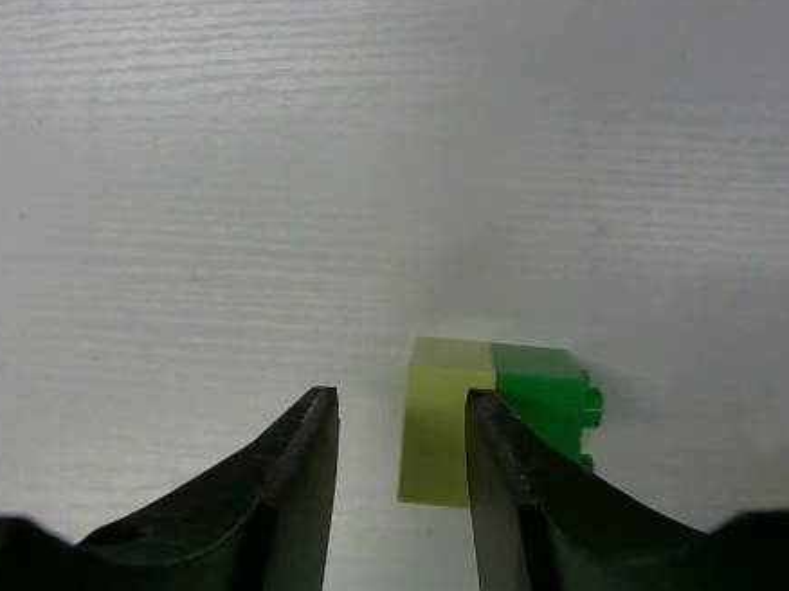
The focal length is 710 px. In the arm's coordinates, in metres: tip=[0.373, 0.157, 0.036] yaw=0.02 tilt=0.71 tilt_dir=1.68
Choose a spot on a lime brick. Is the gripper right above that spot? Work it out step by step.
Lime brick: at (440, 418)
Where the gripper would land: (399, 404)
Gap right in the picture: about 0.008 m
Gap up in the picture: about -0.003 m
Picture right, in the arm's axes = (cos(yaw), sin(yaw)) = (cos(0.02), sin(0.02)) = (1.000, 0.020)
Picture up, in the arm's axes = (-sin(yaw), cos(yaw)) = (-0.020, 1.000)
Move = gap right * picture right + gap up * picture up = 0.008 * (1.000, 0.020) + (-0.003) * (-0.020, 1.000) = (0.008, -0.003) m
Goal = tip + move = (0.373, 0.157) + (0.008, -0.003) = (0.381, 0.154) m
Distance to move = sqrt(0.008^2 + (-0.003)^2) = 0.009 m
Lined up (within 0.02 m)? 0.009 < 0.02, so yes
